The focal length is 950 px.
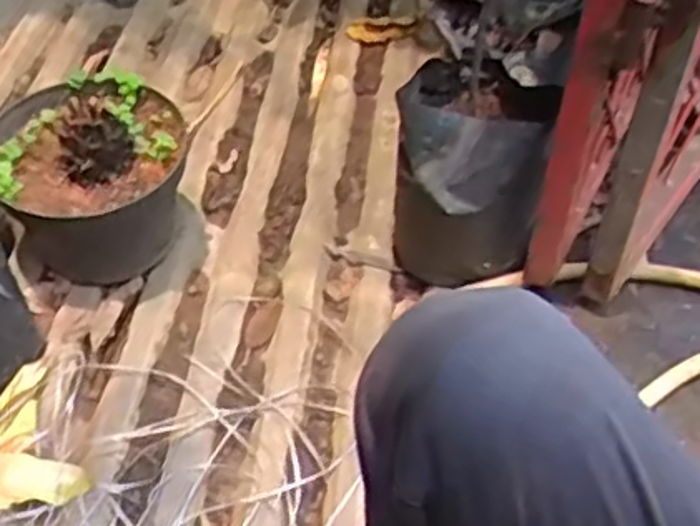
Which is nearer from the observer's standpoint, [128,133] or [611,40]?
[611,40]

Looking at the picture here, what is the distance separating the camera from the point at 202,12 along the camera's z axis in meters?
1.541

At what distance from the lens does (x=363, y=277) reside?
1096mm

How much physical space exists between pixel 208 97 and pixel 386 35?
0.290m

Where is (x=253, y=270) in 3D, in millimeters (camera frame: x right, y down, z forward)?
(-111, 9, 1097)

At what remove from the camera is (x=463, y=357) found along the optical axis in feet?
1.386

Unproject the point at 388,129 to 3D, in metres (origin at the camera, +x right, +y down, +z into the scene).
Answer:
(0.052, -0.181, 1.283)

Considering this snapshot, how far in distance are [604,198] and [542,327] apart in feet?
2.604

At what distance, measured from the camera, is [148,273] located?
1.090 meters

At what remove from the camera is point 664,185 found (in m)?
1.094

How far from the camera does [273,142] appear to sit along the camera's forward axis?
126.2 cm

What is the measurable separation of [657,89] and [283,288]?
1.525 feet

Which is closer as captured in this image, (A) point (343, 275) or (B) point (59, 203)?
(B) point (59, 203)

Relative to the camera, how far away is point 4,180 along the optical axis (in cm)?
98.3

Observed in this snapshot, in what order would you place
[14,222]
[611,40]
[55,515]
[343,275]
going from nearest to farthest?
[611,40] → [55,515] → [14,222] → [343,275]

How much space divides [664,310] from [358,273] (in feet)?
1.147

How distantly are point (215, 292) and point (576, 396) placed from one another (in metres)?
0.695

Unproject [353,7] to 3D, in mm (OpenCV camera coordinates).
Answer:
(5, -416, 1548)

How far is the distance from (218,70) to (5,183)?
0.461 m

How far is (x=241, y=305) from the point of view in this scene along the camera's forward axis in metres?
1.062

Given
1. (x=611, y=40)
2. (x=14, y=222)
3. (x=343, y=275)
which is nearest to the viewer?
(x=611, y=40)

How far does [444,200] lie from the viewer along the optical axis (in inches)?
38.59

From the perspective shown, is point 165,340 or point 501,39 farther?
point 501,39
